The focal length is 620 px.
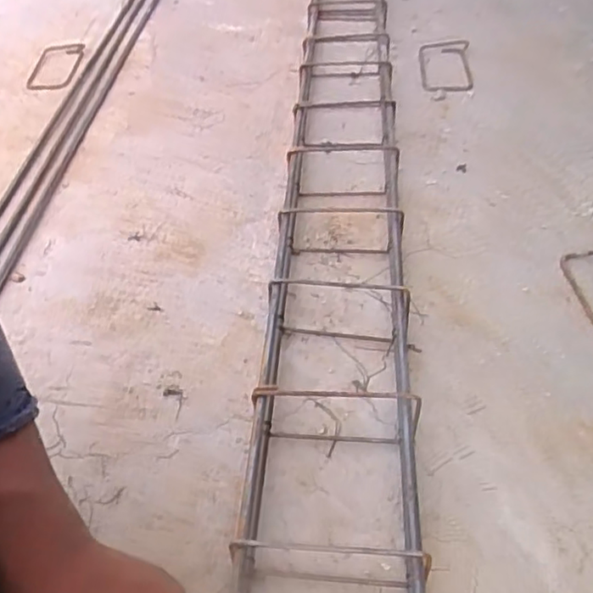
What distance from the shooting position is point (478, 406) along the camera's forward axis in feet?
1.985

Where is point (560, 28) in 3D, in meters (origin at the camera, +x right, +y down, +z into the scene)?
(0.493, -0.500, 1.225)

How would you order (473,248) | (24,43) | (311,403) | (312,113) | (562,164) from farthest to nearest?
(24,43) → (312,113) → (562,164) → (473,248) → (311,403)

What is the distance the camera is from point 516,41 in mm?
1217

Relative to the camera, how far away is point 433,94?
1072 mm

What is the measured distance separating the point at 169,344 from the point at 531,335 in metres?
0.393

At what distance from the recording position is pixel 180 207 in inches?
34.56

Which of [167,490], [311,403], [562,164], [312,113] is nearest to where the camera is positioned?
[167,490]

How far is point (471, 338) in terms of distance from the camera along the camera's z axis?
0.675m

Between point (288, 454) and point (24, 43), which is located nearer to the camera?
point (288, 454)

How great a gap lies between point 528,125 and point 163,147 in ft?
1.894

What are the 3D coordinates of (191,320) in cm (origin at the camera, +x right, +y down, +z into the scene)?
(-12.2, 2.8, 70.4)

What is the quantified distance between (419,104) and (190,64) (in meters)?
0.459

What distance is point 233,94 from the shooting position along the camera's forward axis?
1108mm

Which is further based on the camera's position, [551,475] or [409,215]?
[409,215]

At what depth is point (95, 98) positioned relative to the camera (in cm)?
109.4

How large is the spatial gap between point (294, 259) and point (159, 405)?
0.259 m

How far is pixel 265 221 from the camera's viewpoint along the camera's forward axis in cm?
83.4

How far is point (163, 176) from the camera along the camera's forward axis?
0.925 metres

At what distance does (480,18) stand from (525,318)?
2.713 feet

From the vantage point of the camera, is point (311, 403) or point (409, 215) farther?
point (409, 215)

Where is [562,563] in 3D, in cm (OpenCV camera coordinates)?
(21.2, 21.3, 49.0)

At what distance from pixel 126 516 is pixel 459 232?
53.8cm
